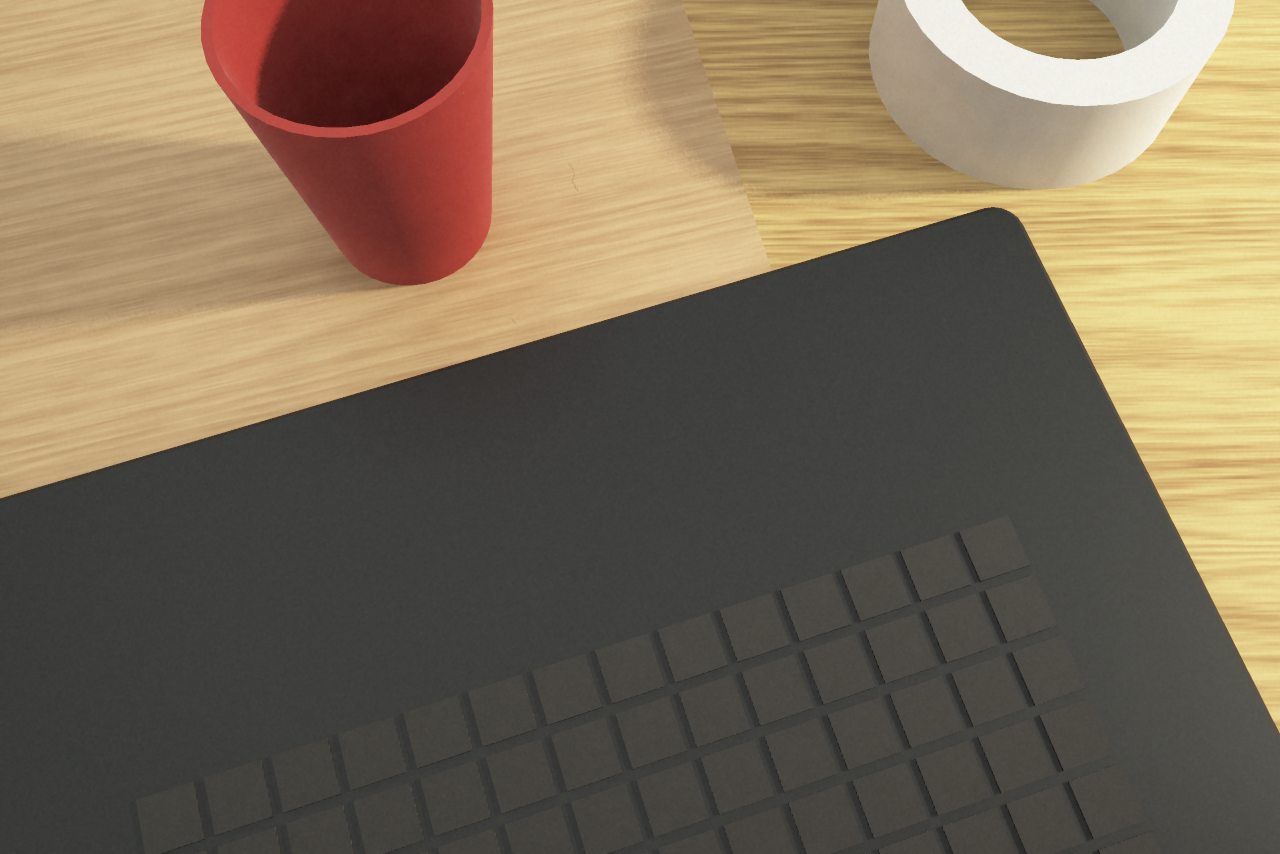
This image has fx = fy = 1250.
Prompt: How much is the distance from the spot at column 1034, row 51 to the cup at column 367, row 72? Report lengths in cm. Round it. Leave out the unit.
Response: 24

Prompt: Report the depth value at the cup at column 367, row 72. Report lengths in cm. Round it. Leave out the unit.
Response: 40

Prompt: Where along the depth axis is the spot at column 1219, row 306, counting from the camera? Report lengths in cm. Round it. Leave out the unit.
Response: 41

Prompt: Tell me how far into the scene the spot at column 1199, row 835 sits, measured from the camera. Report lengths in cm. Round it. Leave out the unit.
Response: 34

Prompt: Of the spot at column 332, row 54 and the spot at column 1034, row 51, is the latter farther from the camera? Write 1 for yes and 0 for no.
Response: 1

